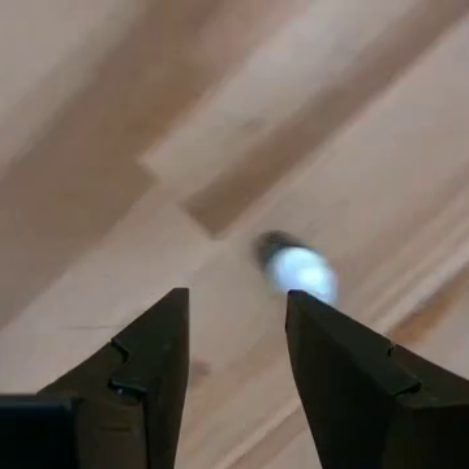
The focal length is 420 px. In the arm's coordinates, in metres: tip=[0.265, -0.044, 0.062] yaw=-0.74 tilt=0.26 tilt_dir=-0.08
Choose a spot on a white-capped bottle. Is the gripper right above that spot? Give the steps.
White-capped bottle: at (296, 269)
Spot straight below the gripper: (201, 258)
Error right in the image: about 0.026 m
Error up in the image: about 0.003 m
Image right, in the arm's axes = (cos(yaw), sin(yaw)) = (cos(-0.74), sin(-0.74)) = (0.738, -0.674)
Image up, in the arm's axes = (-sin(yaw), cos(yaw)) = (0.674, 0.738)
Move = error right * image right + error up * image up = 0.026 * (0.738, -0.674) + 0.003 * (0.674, 0.738) = (0.021, -0.015) m
New position = tip + move = (0.265, -0.044) + (0.021, -0.015) = (0.286, -0.059) m
Distance to move = sqrt(0.021^2 + (-0.015)^2) = 0.026 m
Lined up (within 0.02 m)? 0.026 >= 0.02, so no
